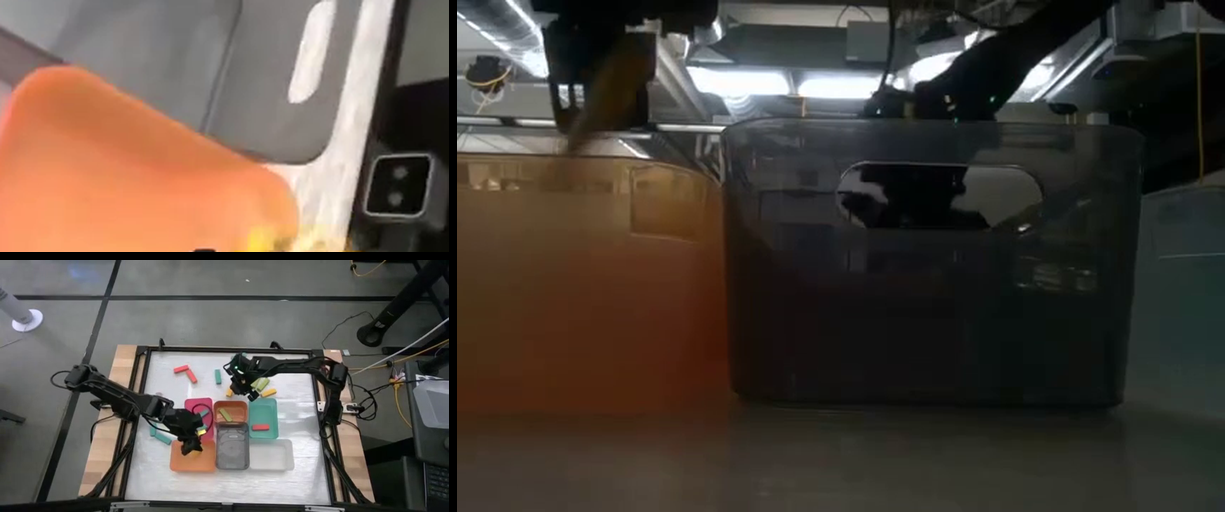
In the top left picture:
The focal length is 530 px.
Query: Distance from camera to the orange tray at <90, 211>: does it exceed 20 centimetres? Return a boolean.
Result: True
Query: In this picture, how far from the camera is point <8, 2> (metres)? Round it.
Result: 0.23 metres, roughly.
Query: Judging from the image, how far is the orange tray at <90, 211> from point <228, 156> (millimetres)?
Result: Somewhere around 71 millimetres.
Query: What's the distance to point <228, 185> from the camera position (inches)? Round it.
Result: 10 inches, roughly.
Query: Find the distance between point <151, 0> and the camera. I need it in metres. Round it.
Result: Roughly 0.28 metres from the viewpoint.
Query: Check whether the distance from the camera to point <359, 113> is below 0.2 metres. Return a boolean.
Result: False
